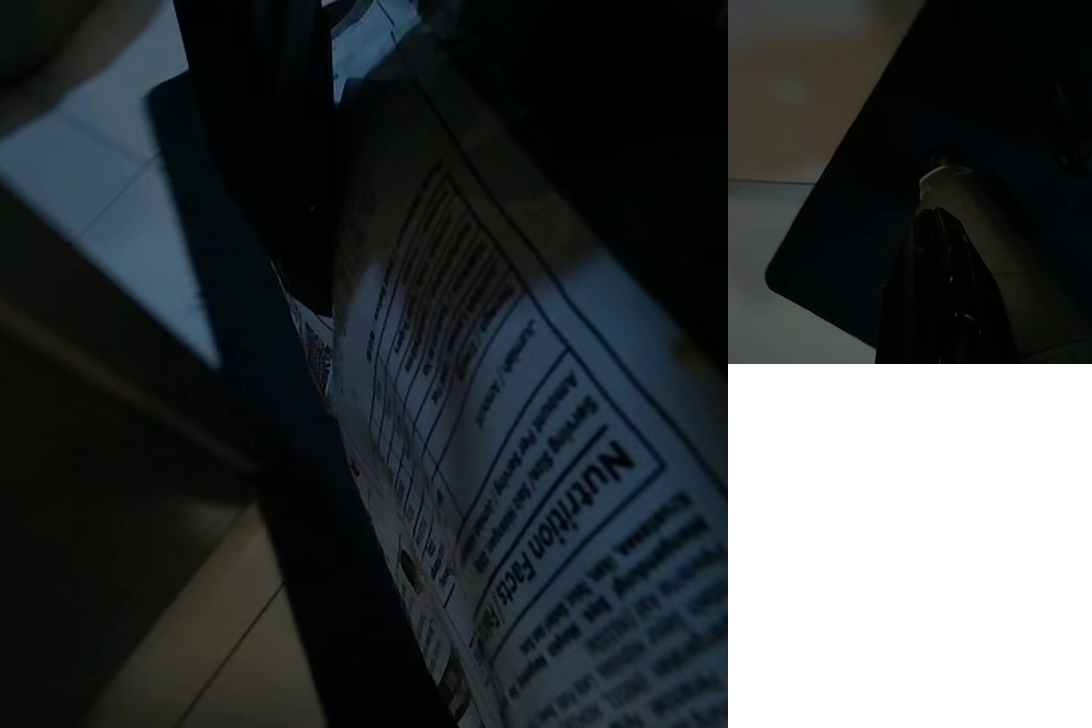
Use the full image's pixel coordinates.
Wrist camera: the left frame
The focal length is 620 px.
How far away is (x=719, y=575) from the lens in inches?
2.47

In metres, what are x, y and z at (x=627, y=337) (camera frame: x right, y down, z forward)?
(0.029, -0.003, 0.067)

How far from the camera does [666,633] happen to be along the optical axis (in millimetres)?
68

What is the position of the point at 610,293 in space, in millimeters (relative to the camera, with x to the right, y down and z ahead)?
(27, -8, 67)

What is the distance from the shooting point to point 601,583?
0.074 meters

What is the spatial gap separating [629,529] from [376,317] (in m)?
0.039

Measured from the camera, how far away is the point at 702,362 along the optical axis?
6.3 cm

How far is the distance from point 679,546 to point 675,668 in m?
0.015

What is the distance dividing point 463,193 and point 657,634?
0.054m

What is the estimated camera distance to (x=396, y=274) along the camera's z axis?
0.073 metres

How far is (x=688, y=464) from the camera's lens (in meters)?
0.064

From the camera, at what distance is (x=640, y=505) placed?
0.068 m

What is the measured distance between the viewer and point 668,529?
66 millimetres
